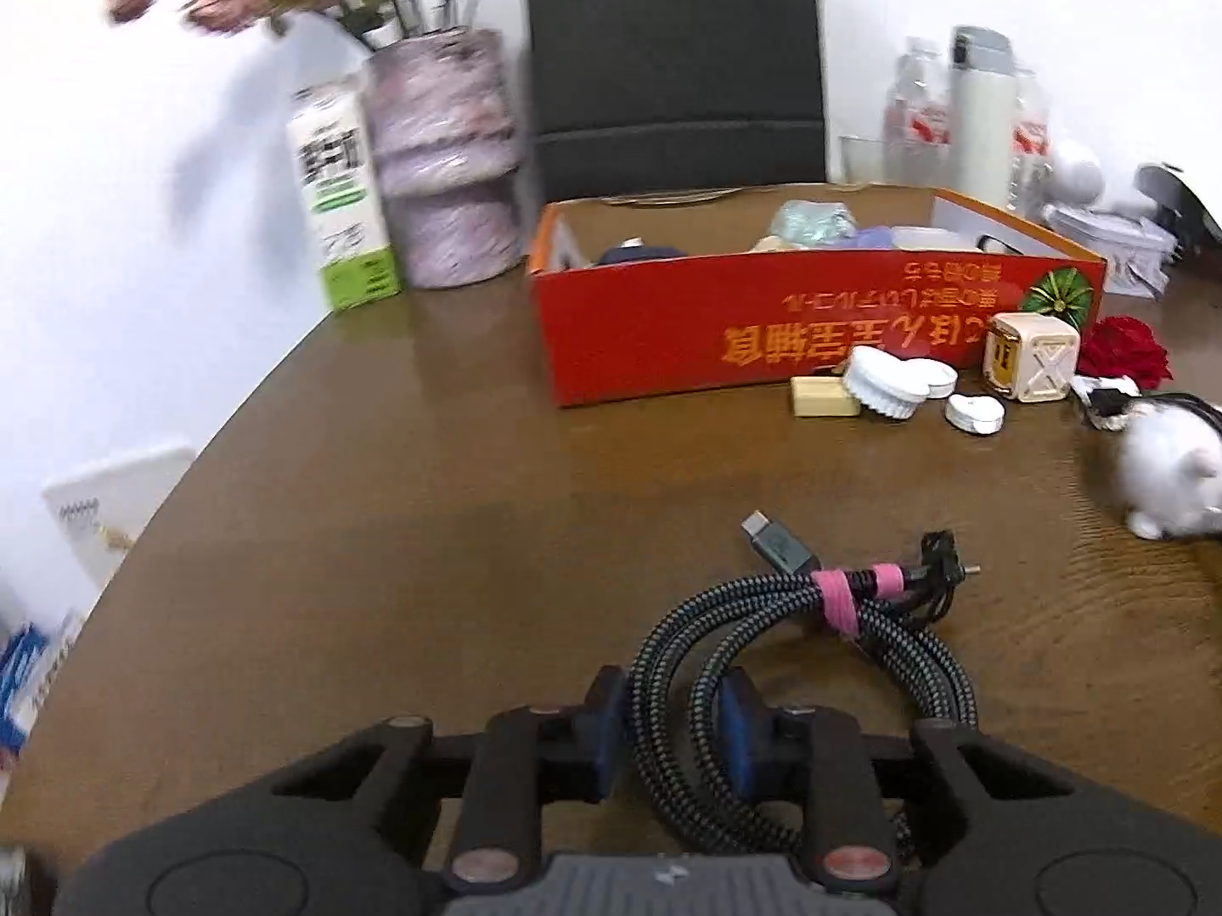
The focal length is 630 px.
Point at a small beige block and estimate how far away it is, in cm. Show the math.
Location: (820, 398)
Edge pixels: (791, 396), (853, 396)
Size in the image = 853 - 791 = 62 px
Actual size ≈ 2.8 cm
Depth = focal length × actual size / size in the image = 630 × 2.8 / 62 = 28.5 cm
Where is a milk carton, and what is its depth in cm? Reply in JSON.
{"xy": [340, 203], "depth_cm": 45.5}
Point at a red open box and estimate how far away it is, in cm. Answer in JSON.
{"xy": [808, 322], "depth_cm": 28.4}
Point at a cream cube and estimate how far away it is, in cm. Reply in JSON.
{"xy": [1033, 356], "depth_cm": 26.6}
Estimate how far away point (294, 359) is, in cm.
42.5
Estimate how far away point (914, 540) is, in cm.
21.2
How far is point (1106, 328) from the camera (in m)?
0.27
